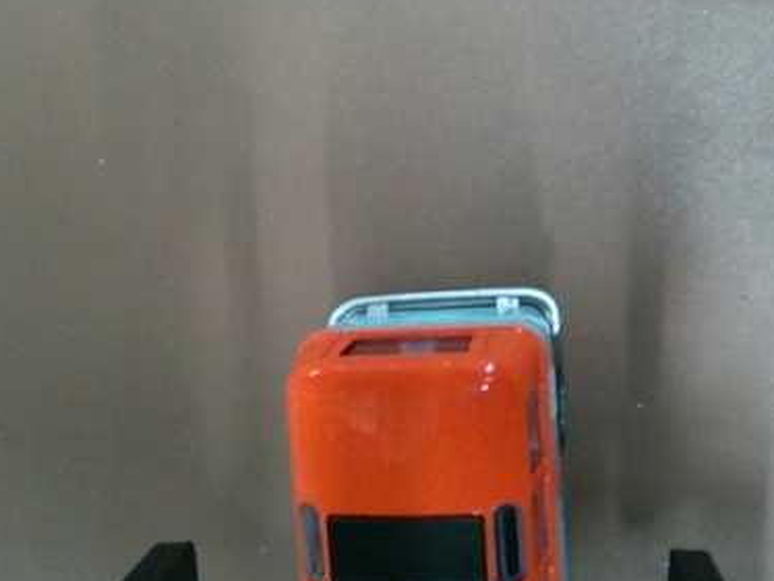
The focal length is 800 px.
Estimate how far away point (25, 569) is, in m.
0.20
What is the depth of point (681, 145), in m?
0.17
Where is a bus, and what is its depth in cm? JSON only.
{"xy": [427, 418], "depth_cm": 12.3}
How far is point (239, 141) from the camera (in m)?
0.18
